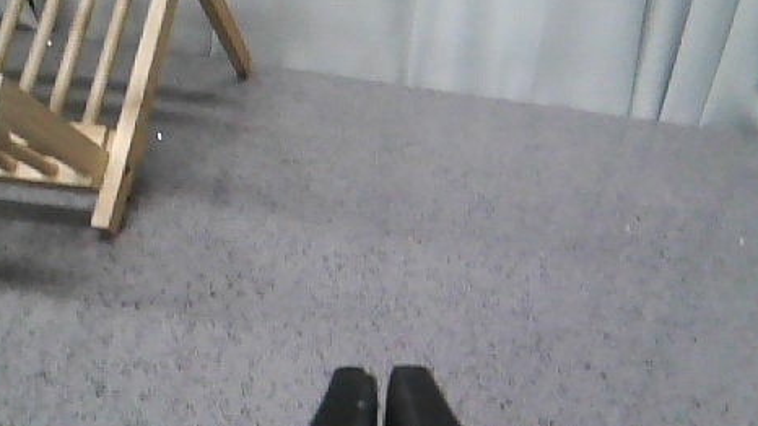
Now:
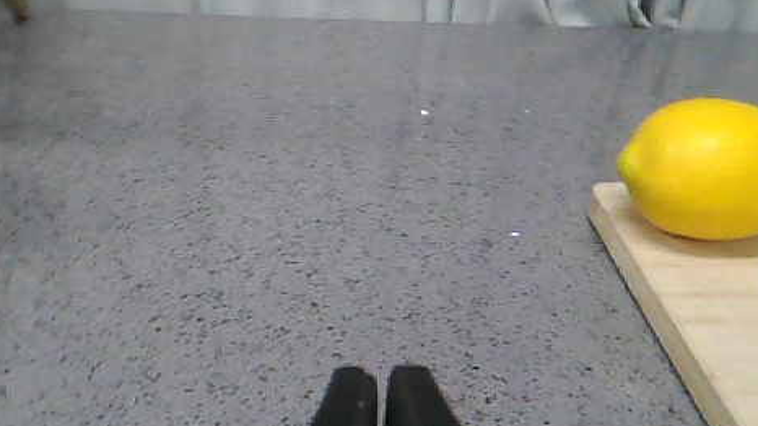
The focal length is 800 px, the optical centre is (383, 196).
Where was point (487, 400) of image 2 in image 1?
out of view
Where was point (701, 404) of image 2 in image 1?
out of view
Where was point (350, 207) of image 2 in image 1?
[547, 331]
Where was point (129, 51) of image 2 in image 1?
[338, 119]
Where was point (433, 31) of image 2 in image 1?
[640, 130]
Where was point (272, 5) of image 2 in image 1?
[476, 83]
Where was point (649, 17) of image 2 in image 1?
out of view
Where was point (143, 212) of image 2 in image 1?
[344, 303]
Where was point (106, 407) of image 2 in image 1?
out of view
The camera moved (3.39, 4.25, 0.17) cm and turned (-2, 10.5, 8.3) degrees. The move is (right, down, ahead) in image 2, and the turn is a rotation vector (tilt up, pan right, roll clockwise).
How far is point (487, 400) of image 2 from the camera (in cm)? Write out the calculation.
Match in image 1: out of view, so can't triangulate
Depth ≈ 30.9 cm
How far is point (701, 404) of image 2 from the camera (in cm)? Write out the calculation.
Match in image 1: out of view, so can't triangulate
Depth ≈ 30.4 cm
